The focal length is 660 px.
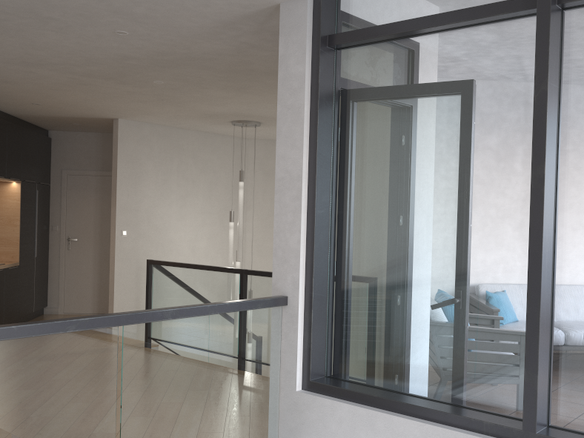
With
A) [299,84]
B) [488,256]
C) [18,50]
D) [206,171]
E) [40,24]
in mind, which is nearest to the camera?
[488,256]

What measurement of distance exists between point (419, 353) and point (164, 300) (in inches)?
184

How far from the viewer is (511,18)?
2.91m

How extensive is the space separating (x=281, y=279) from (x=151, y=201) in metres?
5.47

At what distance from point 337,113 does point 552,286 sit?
1463mm

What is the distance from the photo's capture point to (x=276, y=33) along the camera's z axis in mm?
4234

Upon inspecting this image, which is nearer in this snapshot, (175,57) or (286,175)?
(286,175)

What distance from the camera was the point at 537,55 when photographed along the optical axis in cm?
270

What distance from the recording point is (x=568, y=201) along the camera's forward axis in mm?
2726

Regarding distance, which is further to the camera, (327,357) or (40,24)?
(40,24)

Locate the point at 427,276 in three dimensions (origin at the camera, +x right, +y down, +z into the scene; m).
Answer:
(0.66, 0.28, 3.17)

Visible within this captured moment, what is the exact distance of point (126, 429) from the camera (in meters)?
2.84

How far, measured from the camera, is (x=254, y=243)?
10.0 metres

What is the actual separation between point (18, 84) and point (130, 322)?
171 inches

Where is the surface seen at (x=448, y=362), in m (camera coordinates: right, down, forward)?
(0.74, 0.68, 3.09)

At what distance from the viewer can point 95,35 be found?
4457 mm

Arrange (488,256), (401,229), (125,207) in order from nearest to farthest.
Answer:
(488,256) → (401,229) → (125,207)

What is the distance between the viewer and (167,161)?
8908 millimetres

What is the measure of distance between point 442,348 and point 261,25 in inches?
88.2

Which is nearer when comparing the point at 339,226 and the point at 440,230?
the point at 440,230

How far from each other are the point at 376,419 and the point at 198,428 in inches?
33.6

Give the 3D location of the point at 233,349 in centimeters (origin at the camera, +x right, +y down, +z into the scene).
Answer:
(-29, 65, 329)

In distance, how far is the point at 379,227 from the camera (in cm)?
337
